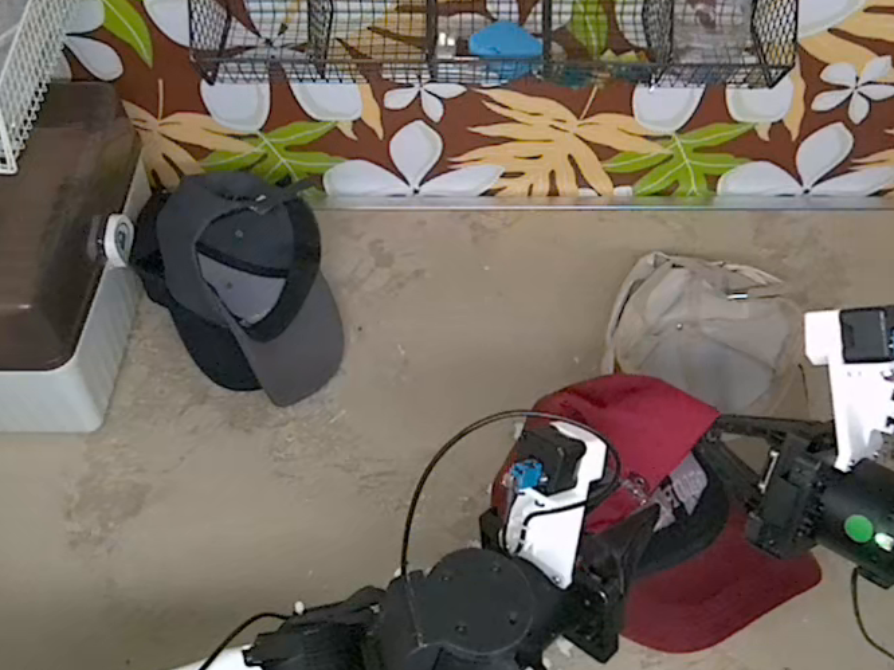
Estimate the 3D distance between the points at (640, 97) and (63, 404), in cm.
71.4
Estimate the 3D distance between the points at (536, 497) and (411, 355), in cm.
55.0
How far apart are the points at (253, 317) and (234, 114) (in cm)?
27.3
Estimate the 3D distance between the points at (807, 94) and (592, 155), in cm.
25.9
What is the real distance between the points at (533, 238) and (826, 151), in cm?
37.7
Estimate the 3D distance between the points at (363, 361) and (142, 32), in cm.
43.3
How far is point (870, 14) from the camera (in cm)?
106.2
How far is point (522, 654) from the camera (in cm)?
56.1
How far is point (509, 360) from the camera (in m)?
1.085
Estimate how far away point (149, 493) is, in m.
0.986
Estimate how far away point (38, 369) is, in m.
0.914
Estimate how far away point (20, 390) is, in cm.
94.6
